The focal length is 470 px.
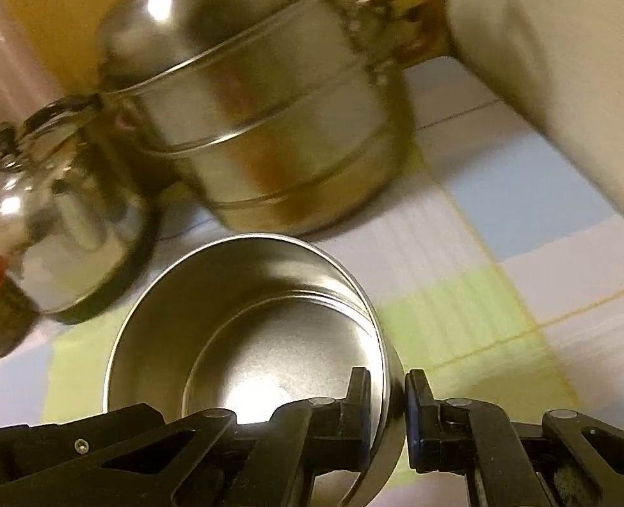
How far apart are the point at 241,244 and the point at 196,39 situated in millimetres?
232

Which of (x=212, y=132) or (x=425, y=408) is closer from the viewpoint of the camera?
(x=425, y=408)

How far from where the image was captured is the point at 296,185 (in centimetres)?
42.0

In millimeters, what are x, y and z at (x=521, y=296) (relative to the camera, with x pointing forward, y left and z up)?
(339, -159, -32)

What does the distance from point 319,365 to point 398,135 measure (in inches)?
12.73

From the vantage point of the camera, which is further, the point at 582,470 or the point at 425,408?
the point at 425,408

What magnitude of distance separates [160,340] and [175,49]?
24.9 cm

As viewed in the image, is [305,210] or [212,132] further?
[305,210]

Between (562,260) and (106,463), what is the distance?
1.184 ft

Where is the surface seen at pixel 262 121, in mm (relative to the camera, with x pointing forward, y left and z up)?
(365, 40, 103)

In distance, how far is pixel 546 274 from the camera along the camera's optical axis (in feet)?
1.117

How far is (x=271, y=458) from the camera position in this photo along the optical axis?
0.075m

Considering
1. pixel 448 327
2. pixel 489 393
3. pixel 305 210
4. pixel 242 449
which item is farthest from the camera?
pixel 305 210

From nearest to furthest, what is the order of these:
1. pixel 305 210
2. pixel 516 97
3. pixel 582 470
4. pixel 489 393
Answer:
pixel 582 470
pixel 489 393
pixel 305 210
pixel 516 97

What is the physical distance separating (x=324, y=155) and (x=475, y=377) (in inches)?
8.67

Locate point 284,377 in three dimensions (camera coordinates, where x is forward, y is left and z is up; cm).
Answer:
(17.6, 1.1, -4.6)

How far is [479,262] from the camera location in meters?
0.378

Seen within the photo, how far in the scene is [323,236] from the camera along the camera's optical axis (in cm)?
47.9

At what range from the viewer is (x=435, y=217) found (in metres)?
0.431

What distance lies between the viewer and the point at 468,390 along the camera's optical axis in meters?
0.310

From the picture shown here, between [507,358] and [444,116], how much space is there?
32.3cm

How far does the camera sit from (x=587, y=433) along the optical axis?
0.078 m

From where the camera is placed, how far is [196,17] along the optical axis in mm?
320
